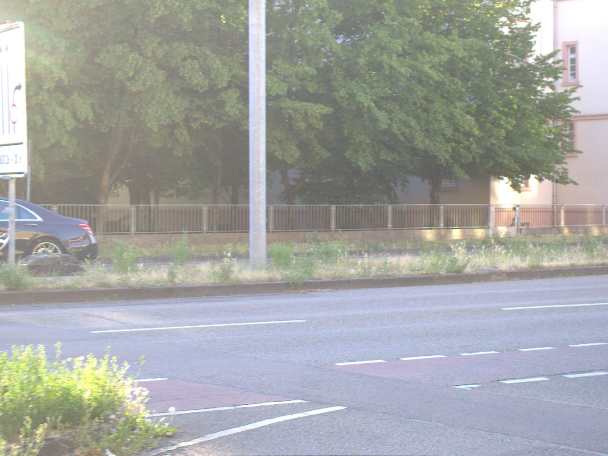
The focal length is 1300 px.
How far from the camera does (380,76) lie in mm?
37603

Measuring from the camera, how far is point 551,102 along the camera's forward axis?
46.4 m

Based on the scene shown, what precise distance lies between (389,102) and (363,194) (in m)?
10.8

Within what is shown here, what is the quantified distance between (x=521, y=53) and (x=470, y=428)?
37.8m

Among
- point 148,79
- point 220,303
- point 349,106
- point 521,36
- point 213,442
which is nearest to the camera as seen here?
point 213,442

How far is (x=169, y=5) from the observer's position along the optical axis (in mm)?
32862

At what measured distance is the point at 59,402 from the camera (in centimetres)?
762

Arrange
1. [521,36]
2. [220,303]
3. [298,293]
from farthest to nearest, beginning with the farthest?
[521,36], [298,293], [220,303]

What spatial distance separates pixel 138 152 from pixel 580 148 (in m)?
16.2

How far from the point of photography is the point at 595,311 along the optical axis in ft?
54.6

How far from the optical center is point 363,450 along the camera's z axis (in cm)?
795

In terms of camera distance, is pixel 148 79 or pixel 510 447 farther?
pixel 148 79

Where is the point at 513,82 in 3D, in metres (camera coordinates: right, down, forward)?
(7.08, -4.89, 43.81)

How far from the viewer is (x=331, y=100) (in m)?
38.9

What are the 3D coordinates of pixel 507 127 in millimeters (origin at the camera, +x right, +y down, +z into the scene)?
(6748, -3320, 43167)

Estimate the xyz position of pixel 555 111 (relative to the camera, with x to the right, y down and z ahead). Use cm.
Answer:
(899, -415, 4644)

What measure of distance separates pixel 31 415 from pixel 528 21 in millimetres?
46897

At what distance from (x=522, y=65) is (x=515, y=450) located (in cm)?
3817

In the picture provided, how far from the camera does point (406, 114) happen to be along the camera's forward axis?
125 ft

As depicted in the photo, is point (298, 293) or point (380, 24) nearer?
point (298, 293)

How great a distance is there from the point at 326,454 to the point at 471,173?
35.3 meters

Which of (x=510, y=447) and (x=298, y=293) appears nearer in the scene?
(x=510, y=447)

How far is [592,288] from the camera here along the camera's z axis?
66.7ft
